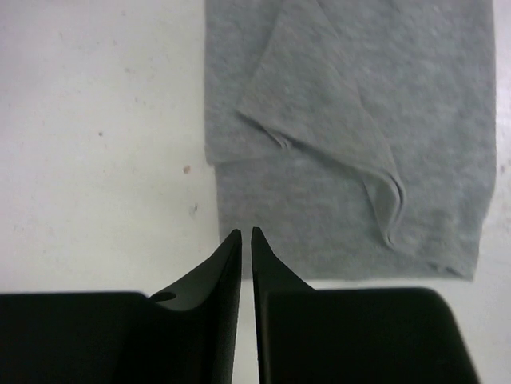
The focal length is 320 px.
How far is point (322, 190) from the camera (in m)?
0.193
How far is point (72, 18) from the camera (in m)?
0.212
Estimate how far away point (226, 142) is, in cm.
20.2
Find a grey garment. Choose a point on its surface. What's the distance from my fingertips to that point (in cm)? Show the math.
Where the fingertips would meet: at (246, 235), depth ≈ 14.9 cm
Grey garment: at (350, 110), depth ≈ 18.1 cm
Ahead = object depth - fingertip depth = 18.1 - 14.9 = 3.2 cm
Right of the fingertips ≈ 5.9 cm
Down from the fingertips ≈ -6.8 cm
Straight-line distance = sqrt(ahead^2 + right^2 + down^2) = sqrt(3.2^2 + 5.9^2 + (-6.8)^2) = 9.6 cm
